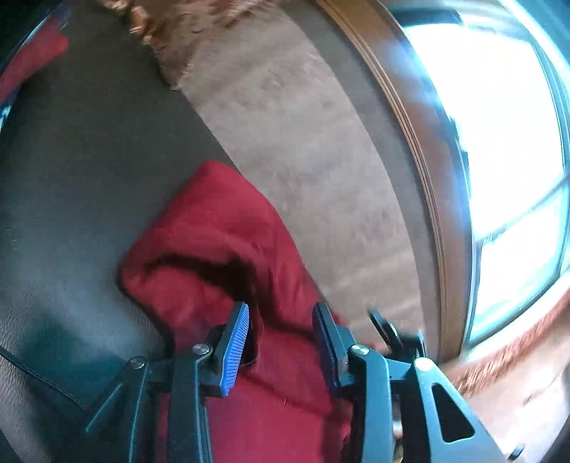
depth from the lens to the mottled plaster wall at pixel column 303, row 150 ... 38.0 cm
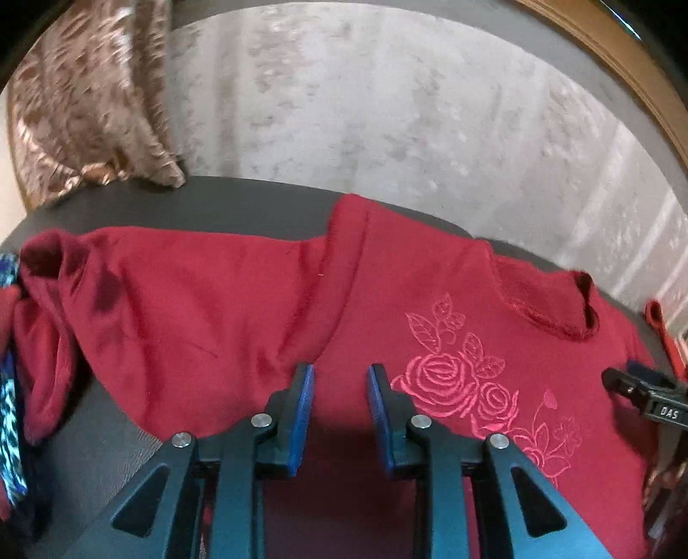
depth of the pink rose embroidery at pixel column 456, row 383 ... 13.5 cm
